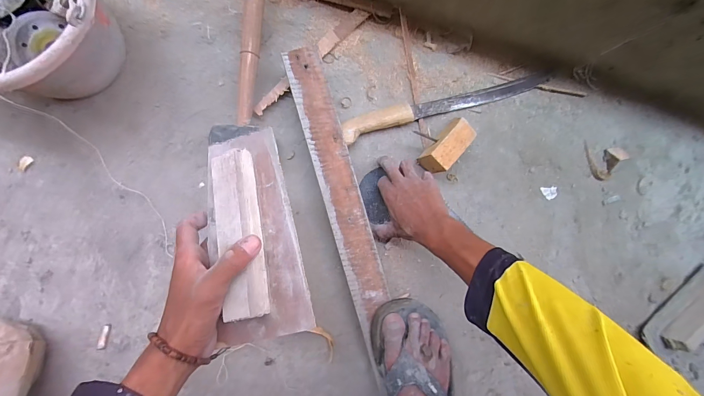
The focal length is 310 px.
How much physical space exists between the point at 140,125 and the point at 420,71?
477 millimetres

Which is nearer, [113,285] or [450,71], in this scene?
[113,285]

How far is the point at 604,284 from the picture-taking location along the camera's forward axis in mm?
585

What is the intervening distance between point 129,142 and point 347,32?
1.323 ft

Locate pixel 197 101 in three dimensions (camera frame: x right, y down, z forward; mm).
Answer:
(-256, -159, 517)

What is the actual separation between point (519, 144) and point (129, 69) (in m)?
0.67

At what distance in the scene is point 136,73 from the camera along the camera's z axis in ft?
1.65

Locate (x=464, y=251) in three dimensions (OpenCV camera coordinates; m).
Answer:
(0.130, 0.062, 0.361)

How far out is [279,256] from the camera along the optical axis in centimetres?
31.1

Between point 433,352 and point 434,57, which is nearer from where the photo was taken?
point 433,352

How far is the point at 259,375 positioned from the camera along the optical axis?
1.649 feet

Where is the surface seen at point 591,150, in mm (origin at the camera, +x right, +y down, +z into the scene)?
(453, -90, 590)

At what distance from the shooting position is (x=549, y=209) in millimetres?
576

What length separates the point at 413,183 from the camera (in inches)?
18.38

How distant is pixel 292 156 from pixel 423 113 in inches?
9.37

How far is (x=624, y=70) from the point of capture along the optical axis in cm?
54.3

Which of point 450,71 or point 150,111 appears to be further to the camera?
point 450,71

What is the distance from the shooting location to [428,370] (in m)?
0.45

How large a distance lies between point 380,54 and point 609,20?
32.9 cm

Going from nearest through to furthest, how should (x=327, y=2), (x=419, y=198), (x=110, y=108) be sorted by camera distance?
(x=419, y=198) → (x=110, y=108) → (x=327, y=2)

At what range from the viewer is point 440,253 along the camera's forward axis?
0.39 m

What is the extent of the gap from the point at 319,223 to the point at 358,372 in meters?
0.26

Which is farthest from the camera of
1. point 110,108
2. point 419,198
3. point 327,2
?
point 327,2
